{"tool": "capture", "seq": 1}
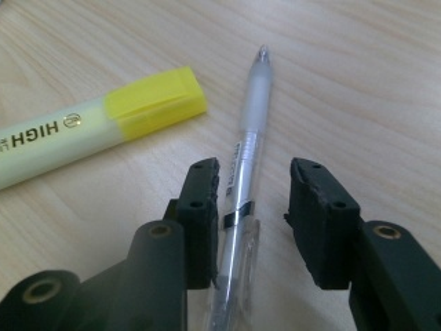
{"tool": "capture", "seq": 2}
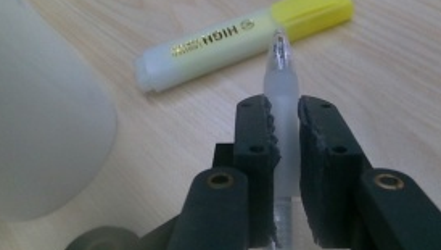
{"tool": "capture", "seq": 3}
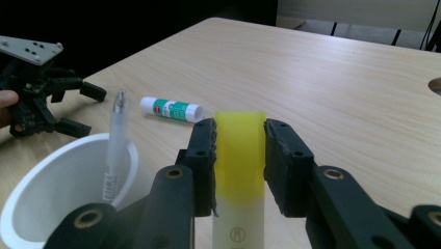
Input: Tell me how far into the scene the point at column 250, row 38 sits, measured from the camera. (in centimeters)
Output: Roughly 49.3 cm from the viewpoint.
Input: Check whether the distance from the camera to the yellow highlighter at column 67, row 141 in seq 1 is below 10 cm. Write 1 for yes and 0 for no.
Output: 0
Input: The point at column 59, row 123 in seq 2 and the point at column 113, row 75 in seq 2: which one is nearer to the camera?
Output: the point at column 59, row 123 in seq 2
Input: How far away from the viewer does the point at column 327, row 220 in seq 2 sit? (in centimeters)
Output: Roughly 8.0 cm from the viewpoint.
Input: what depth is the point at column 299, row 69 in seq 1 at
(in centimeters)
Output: The point at column 299, row 69 in seq 1 sits about 15.4 cm away.
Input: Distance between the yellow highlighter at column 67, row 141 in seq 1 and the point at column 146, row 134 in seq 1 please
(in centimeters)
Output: Close to 3.3 cm.
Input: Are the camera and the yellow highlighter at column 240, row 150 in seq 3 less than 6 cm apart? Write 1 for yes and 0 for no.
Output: 0
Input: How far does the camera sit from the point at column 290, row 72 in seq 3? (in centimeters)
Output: Its depth is about 36.9 cm.
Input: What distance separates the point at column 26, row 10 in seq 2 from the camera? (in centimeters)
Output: I'd say 13.3 cm.
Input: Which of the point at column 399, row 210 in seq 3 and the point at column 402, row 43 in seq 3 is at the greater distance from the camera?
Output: The point at column 402, row 43 in seq 3 is the farther one.
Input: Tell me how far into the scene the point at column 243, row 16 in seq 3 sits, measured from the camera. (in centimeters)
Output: I'd say 122.4 cm.
